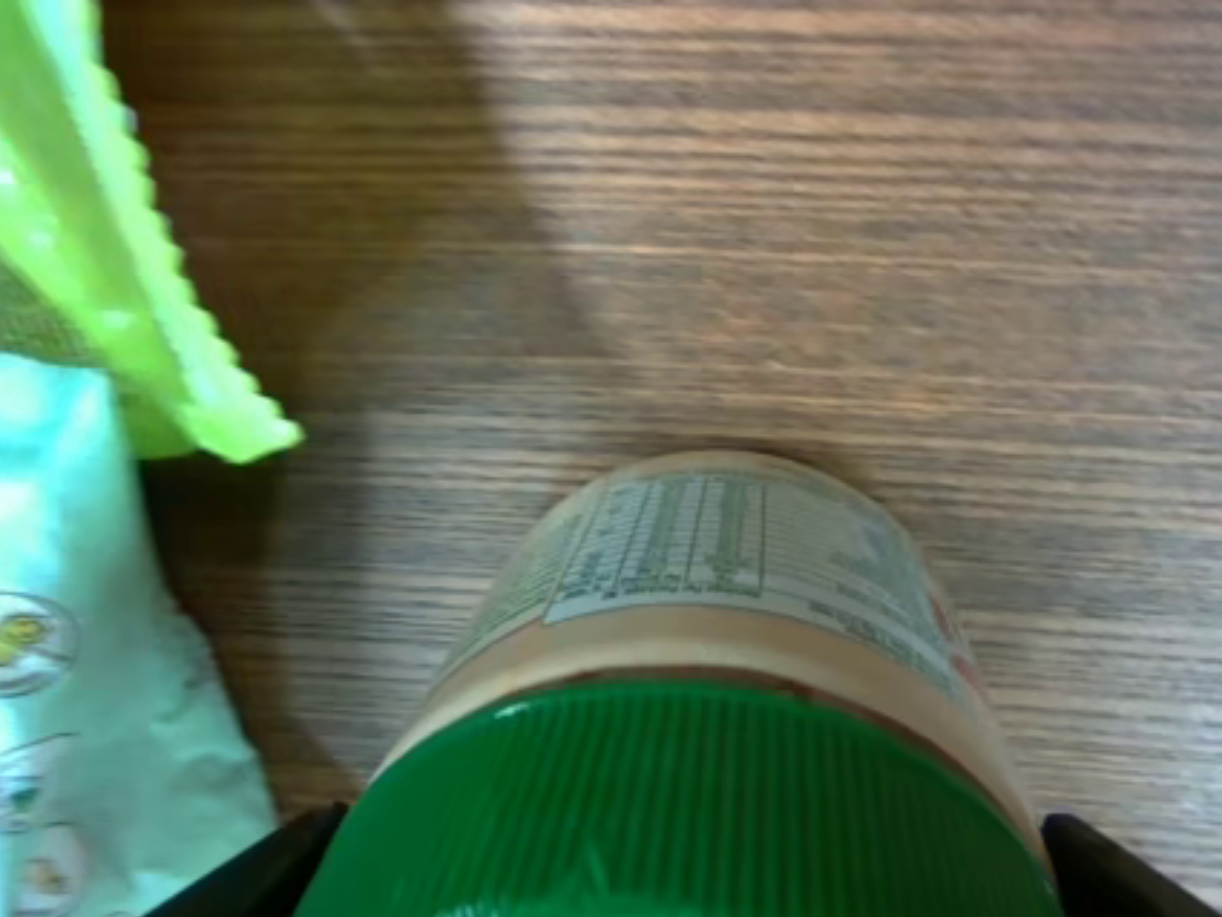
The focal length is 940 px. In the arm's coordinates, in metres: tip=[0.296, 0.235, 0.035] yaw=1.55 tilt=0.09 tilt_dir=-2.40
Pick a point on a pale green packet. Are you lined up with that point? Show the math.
Pale green packet: pixel (21, 771)
Where the gripper would land: (713, 631)
Error right in the picture: about -0.081 m
Error up in the picture: about -0.003 m
Picture right, in the arm's axes = (cos(yaw), sin(yaw)) = (cos(1.55), sin(1.55)) = (0.021, 1.000)
Picture up, in the arm's axes = (-sin(yaw), cos(yaw)) = (-1.000, 0.021)
Move = error right * picture right + error up * picture up = -0.081 * (0.021, 1.000) + (-0.003) * (-1.000, 0.021) = (0.001, -0.081) m
Target = tip + move = (0.296, 0.235) + (0.001, -0.081) = (0.297, 0.154) m
Distance to move = sqrt(0.001^2 + (-0.081)^2) = 0.081 m
Lined up (within 0.02 m)? 0.081 >= 0.02, so no
